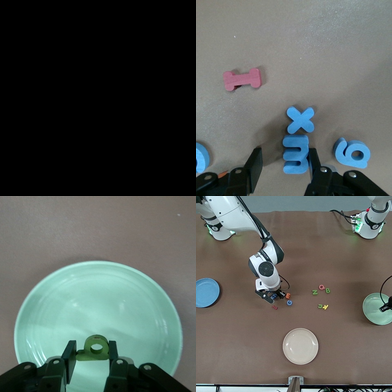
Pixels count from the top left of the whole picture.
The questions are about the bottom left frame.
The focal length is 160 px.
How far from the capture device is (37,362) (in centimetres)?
20.7

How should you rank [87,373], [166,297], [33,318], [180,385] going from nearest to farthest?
[180,385]
[166,297]
[33,318]
[87,373]

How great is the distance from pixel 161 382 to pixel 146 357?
0.125 m

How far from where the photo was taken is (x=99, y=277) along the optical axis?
0.189m

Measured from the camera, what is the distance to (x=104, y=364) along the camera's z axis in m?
0.215

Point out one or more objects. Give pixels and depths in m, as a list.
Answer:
- green plate (52, 302): 0.197 m

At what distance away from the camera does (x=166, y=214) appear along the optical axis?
7.22 inches

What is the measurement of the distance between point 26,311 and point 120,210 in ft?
0.529

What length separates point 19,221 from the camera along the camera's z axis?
7.40 inches

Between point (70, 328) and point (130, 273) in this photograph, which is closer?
point (130, 273)

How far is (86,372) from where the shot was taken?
0.217m

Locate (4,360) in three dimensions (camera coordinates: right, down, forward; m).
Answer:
(-0.131, 0.093, 0.222)

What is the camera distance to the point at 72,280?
7.42 inches

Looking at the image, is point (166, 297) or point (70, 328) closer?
point (166, 297)

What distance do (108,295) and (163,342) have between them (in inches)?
3.64

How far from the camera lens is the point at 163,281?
19.8 centimetres

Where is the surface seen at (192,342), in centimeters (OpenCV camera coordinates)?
(13.1, 6.7, 21.2)

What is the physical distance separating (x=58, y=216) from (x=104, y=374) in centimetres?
21.2
